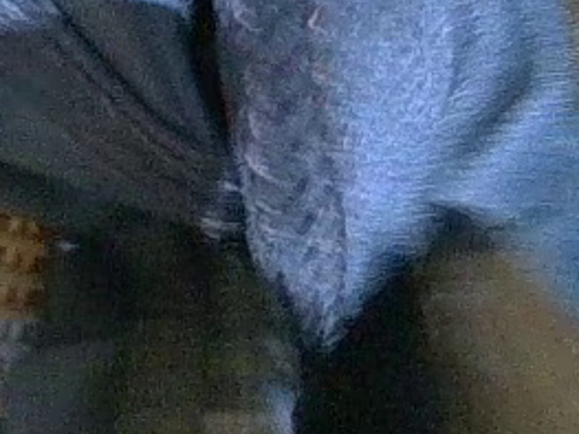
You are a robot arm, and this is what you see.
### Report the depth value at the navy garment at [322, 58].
I'd say 0.091 m.

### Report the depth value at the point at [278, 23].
I'd say 0.091 m.

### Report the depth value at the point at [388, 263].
I'd say 0.091 m.

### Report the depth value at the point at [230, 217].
I'd say 0.096 m.

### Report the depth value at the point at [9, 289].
I'd say 0.134 m.

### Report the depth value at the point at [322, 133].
I'd say 0.092 m.

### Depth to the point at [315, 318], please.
Its depth is about 0.090 m.

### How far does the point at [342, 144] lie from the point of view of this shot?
Approximately 0.092 m.

